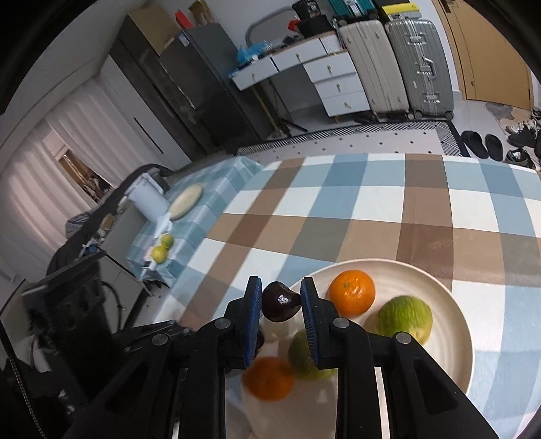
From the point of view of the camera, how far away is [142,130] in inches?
96.43

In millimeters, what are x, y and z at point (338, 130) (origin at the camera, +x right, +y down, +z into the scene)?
(456, -803, 1447)

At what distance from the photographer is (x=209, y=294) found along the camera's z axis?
0.285 meters

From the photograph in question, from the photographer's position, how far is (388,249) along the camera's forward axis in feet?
0.667

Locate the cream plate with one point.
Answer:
(456,341)

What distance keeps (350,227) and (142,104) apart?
3.241m

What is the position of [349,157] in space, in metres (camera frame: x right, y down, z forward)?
(0.125, -0.136, 0.341)

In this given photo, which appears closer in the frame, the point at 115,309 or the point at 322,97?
the point at 115,309

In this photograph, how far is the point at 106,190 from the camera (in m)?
2.400

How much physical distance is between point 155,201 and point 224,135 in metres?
1.475

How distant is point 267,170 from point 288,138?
1495 millimetres

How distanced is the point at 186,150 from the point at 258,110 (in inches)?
54.82

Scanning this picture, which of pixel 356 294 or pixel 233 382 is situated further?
pixel 233 382

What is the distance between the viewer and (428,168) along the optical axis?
23.9 centimetres

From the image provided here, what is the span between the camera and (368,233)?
0.228 metres

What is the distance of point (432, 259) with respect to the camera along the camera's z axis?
0.553 ft

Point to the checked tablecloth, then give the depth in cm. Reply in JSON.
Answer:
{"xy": [389, 209], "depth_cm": 23.4}

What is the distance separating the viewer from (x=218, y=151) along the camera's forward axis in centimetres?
240.0

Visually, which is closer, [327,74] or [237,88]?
[327,74]
